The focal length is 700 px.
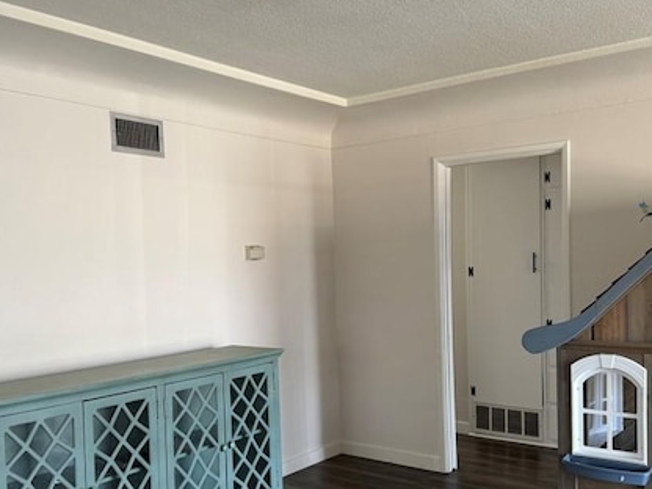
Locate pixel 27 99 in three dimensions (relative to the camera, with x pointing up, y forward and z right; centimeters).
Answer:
(69, 327, -142)

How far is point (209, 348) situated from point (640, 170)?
2.63m

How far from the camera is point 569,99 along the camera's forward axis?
14.0ft

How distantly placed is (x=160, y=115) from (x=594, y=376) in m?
2.59

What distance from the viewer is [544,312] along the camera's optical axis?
550 centimetres

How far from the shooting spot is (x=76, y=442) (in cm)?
283

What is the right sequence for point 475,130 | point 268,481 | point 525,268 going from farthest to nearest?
1. point 525,268
2. point 475,130
3. point 268,481

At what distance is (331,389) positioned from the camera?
17.0 ft

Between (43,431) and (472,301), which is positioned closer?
(43,431)

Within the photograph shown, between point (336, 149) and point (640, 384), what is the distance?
2878mm

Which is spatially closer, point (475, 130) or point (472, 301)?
point (475, 130)

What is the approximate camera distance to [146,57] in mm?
3337

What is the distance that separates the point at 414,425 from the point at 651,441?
213 centimetres

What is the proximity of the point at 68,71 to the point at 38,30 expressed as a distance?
1.58 ft

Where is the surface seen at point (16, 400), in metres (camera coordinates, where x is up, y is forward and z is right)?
(-0.61, 2.62, -1.21)

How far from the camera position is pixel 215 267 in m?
4.29

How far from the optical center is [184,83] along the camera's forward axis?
380 cm

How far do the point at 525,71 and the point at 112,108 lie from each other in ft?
7.42

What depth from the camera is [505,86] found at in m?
4.31

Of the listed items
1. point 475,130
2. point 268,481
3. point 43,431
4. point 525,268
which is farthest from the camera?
point 525,268

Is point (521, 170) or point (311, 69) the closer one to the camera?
point (311, 69)

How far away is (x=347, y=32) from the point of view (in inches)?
130

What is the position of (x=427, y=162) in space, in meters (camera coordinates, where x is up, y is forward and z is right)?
(0.54, 4.79, 0.67)
